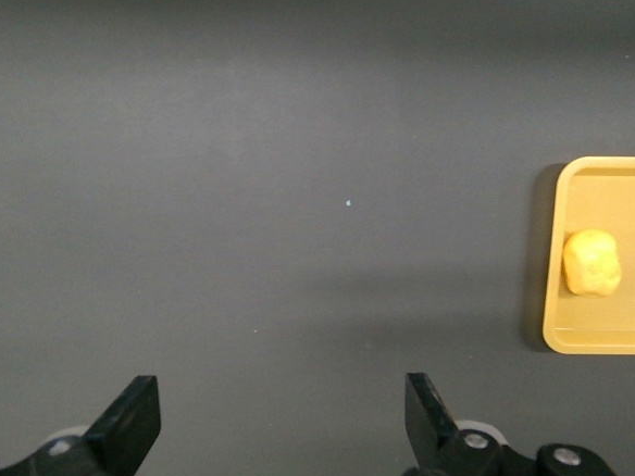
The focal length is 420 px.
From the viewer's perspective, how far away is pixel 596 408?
2.022 ft

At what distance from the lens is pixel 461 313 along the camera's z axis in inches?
23.34

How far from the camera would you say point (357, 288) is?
0.586 m

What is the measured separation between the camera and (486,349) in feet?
1.972

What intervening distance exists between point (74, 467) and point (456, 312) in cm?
55.8

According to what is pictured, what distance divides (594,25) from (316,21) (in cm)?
35.2

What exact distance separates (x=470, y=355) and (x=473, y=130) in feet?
1.027

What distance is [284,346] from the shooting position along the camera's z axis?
596 mm

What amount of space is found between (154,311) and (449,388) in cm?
43.6

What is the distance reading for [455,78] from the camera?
1.795ft

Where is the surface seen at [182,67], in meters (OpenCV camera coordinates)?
(-0.175, -0.219, 0.540)

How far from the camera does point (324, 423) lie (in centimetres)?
61.4

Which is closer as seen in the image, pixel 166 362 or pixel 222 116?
pixel 222 116

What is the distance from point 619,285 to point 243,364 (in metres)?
0.539

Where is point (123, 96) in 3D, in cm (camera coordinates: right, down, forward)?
(-25.3, -18.5, 54.4)

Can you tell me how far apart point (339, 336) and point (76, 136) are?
447 millimetres

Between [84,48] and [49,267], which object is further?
[49,267]

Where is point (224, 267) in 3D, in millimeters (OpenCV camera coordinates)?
(-128, 41, 579)

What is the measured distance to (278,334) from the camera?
1.947ft

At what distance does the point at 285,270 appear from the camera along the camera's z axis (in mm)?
580

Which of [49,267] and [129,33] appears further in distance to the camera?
[49,267]
